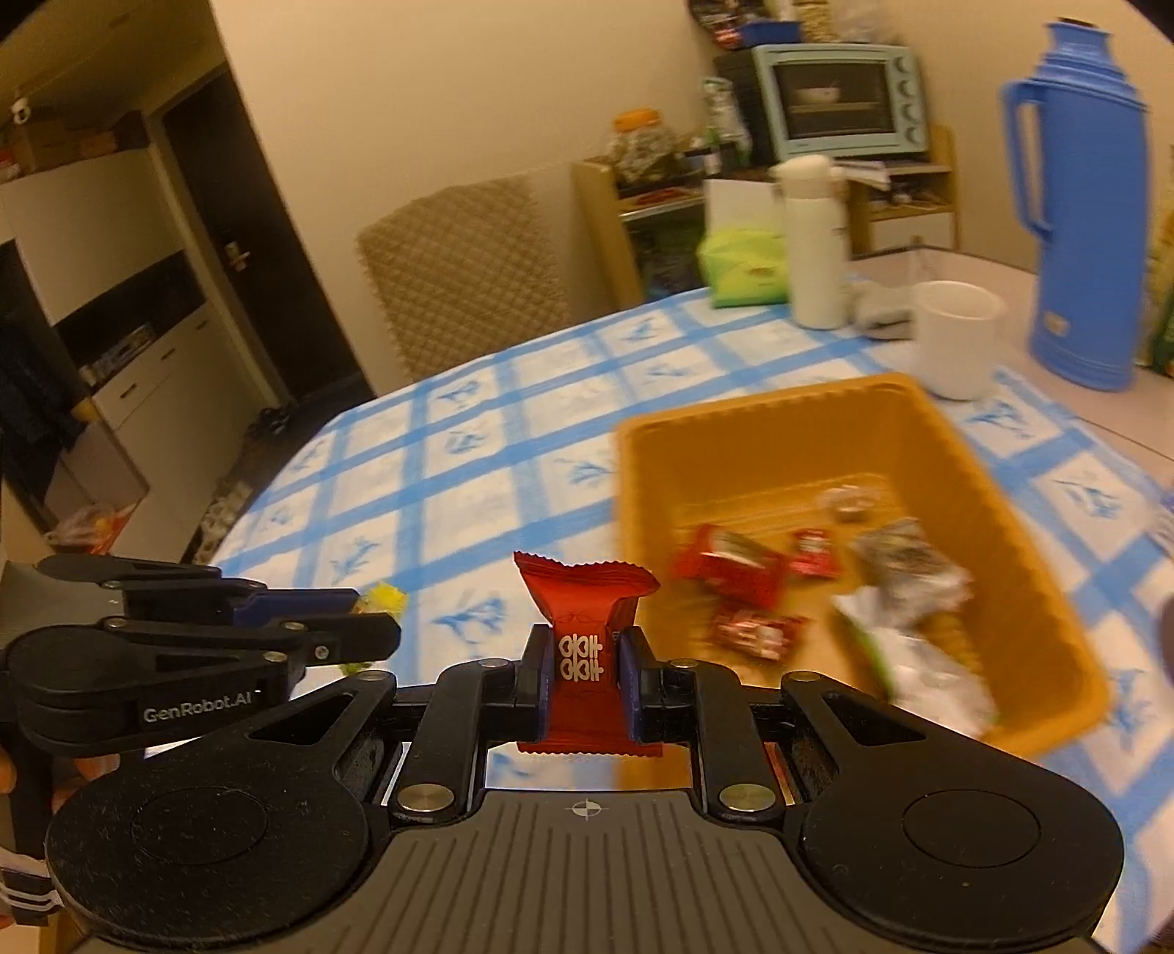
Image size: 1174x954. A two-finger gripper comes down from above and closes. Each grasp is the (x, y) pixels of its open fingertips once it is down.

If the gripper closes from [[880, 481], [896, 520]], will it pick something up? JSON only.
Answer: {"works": false, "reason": "slips"}

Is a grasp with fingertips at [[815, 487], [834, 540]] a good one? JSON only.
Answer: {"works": false, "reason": "slips"}

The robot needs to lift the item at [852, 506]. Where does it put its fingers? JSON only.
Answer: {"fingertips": [[828, 484], [851, 536]]}

